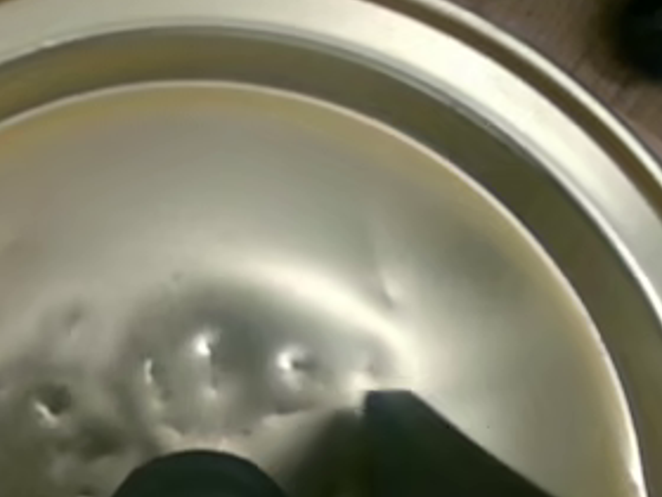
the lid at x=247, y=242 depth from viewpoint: 13 cm
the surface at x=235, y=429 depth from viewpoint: 12 cm
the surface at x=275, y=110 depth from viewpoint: 14 cm
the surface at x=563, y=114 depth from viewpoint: 14 cm
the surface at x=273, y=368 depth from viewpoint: 13 cm
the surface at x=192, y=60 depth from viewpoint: 13 cm
